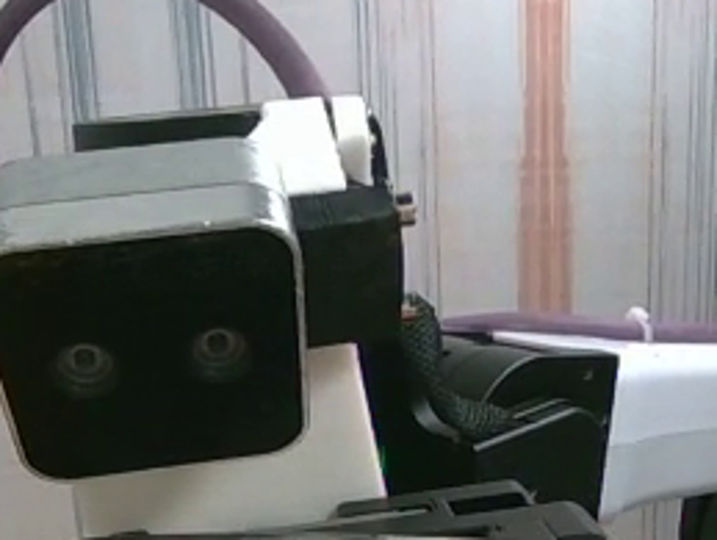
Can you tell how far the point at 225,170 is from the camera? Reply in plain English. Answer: 14.4cm.
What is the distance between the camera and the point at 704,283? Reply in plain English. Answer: The camera is 75.3cm from the point at 704,283.
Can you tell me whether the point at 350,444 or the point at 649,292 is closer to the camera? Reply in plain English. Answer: The point at 350,444.
